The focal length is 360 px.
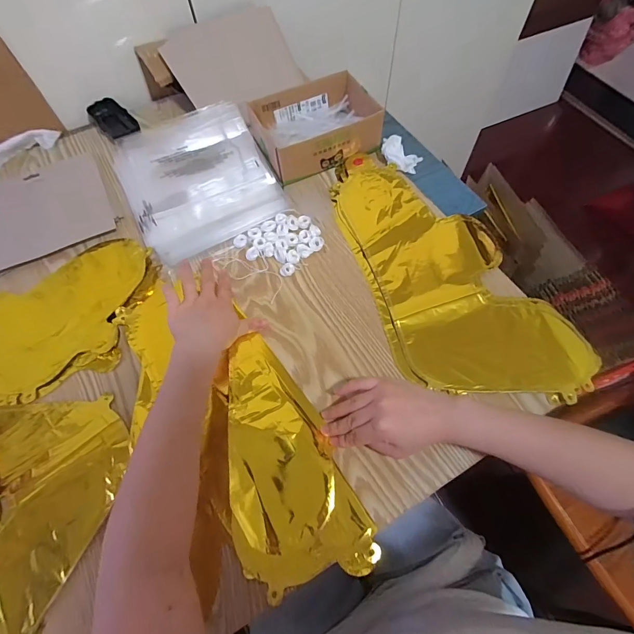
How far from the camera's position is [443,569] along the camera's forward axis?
0.467 metres

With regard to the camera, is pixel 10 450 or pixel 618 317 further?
pixel 618 317

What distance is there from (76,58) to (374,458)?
76.6 cm

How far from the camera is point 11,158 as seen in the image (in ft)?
2.078

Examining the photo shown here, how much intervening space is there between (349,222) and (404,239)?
0.285ft

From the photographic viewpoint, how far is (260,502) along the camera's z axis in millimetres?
370

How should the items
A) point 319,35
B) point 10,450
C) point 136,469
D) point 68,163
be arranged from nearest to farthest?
point 136,469, point 10,450, point 68,163, point 319,35

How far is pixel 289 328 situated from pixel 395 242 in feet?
0.656

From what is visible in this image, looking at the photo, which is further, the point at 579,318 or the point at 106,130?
the point at 579,318

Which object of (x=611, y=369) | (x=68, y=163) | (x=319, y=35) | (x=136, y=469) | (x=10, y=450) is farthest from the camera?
(x=319, y=35)

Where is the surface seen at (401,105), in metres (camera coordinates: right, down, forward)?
(0.347, -0.863, 1.488)

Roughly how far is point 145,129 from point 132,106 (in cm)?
8.0

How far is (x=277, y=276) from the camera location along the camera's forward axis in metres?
0.515

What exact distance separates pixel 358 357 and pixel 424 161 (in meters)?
0.387

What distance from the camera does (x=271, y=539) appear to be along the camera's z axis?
1.132ft

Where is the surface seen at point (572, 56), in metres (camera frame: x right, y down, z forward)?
(1.286, -1.312, 1.833)

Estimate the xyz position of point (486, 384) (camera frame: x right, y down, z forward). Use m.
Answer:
(0.201, 0.080, 0.431)

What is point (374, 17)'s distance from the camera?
823 mm

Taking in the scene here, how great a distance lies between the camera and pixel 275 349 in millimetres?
464

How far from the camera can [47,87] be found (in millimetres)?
601

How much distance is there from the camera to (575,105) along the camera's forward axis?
1937mm

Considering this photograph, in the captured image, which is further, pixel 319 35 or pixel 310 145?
pixel 319 35

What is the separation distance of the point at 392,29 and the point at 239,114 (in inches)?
19.33
